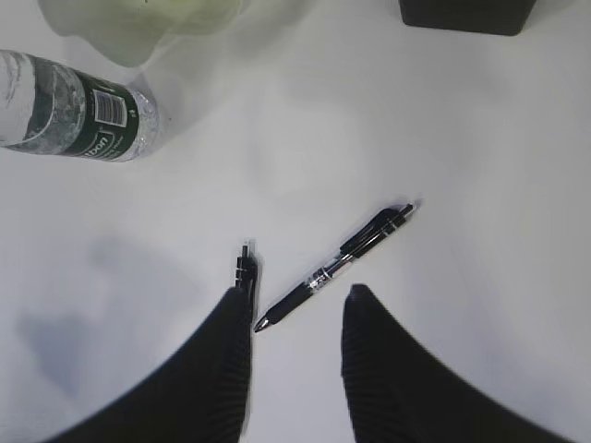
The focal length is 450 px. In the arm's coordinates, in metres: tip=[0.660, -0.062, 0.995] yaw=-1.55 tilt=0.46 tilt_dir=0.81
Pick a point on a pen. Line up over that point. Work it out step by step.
Pen: pixel (391, 219)
Going straight down, the gripper lands at: (384, 211)
Gap right in the image ≈ 0.005 m
Gap up in the image ≈ -0.004 m
Image right, in the arm's axes = (cos(yaw), sin(yaw)) = (cos(-1.55), sin(-1.55)) = (0.021, -1.000)
Image up, in the arm's axes = (-sin(yaw), cos(yaw)) = (1.000, 0.021)
Move = gap right × image right + gap up × image up = 0.005 × (0.021, -1.000) + (-0.004) × (1.000, 0.021) = (-0.004, -0.005) m
Goal = tip + move = (0.660, -0.062) + (-0.004, -0.005) = (0.656, -0.067) m
Distance to move = √((-0.004)² + (-0.005)²) = 0.006 m
Lined up already (within 0.02 m)? 0.006 < 0.02, so yes
